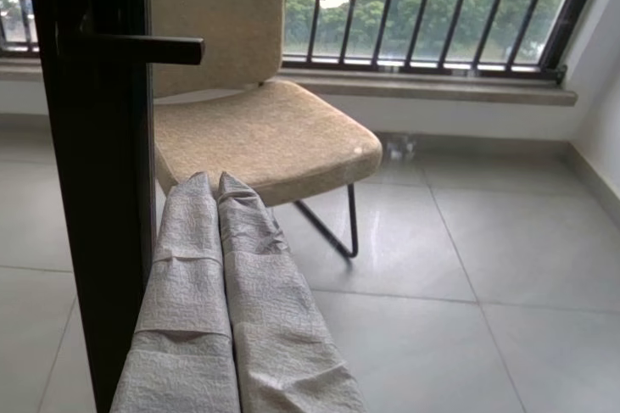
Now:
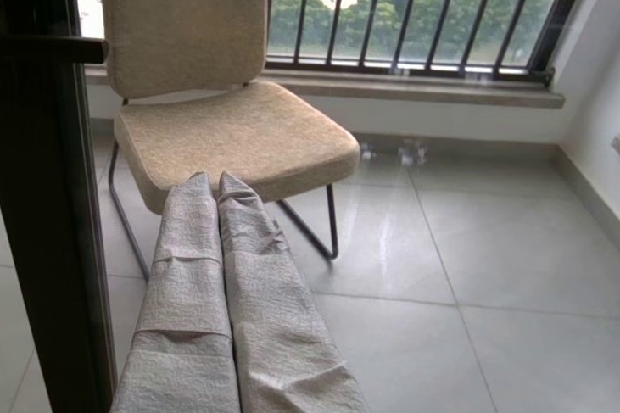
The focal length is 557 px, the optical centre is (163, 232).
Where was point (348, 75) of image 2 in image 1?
[361, 74]
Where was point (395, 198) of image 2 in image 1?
[410, 196]
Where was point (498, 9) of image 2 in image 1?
[511, 7]
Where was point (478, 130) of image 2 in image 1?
[490, 127]
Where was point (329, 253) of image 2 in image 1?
[348, 252]
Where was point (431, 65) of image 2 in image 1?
[443, 64]
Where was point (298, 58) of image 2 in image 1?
[312, 57]
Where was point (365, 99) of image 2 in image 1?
[379, 98]
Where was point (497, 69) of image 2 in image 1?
[509, 67]
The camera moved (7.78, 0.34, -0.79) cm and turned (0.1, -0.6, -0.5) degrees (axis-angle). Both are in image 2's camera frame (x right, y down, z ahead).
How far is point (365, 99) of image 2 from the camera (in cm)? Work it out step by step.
Match in image 1: (379, 98)
Lens distortion: small
Corrected for the turn = (379, 98) rotated by (-0.1, 0.6, 0.5) degrees = (387, 100)
Shift in x = 387 - 365 = 22 px
Pixels from centre = 387 - 163 = 224 px
Depth = (focal length · move right - pixels from centre · move ahead) / shift = (557 · 7.78 - 224 · (-0.79)) / 22 = (4333.46 - (-176.96)) / 22 = 4510.42 / 22 = 205.0 cm
